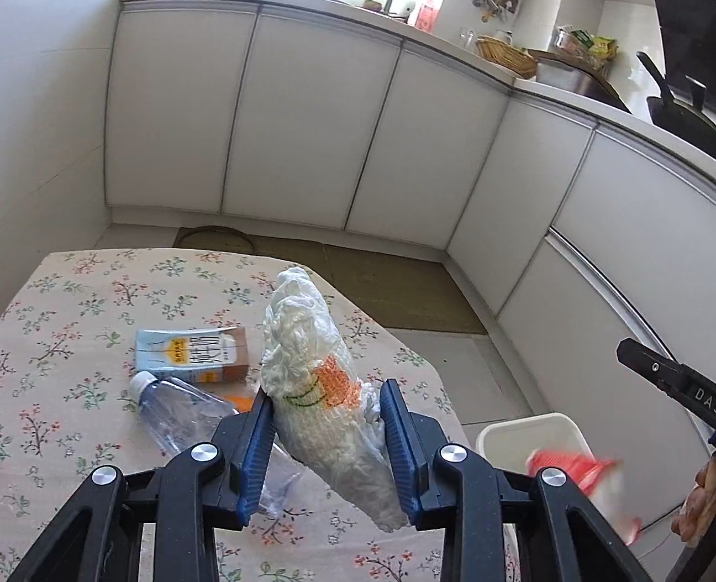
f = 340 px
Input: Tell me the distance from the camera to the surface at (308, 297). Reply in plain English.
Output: The depth of the surface at (308, 297) is 11.9 cm.
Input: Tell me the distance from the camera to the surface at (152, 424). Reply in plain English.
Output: The depth of the surface at (152, 424) is 25.5 cm.
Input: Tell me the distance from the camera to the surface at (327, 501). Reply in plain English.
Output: The depth of the surface at (327, 501) is 26.4 cm.
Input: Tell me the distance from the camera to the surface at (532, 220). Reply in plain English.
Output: The depth of the surface at (532, 220) is 85.2 cm.
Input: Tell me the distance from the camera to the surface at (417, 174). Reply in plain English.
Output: The depth of the surface at (417, 174) is 104.7 cm.
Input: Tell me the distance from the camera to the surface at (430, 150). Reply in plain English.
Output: The depth of the surface at (430, 150) is 100.0 cm.
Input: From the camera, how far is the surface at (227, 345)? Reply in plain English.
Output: From the viewpoint of this photo, the surface at (227, 345) is 32.9 cm away.
